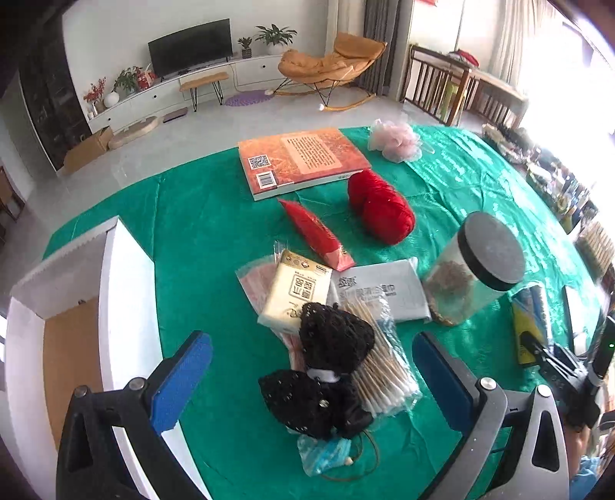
(1) Farther one, point <338, 370> or the green tablecloth @ <200, 215>?
A: point <338, 370>
B: the green tablecloth @ <200, 215>
Solution: B
(2) Farther one, point <243, 76> or the tissue pack @ <296, 292>?
A: the tissue pack @ <296, 292>
B: point <243, 76>
Solution: B
(3) Farther one, point <336, 83> or the grey wipes pack @ <388, 290>?
A: the grey wipes pack @ <388, 290>
B: point <336, 83>
Solution: B
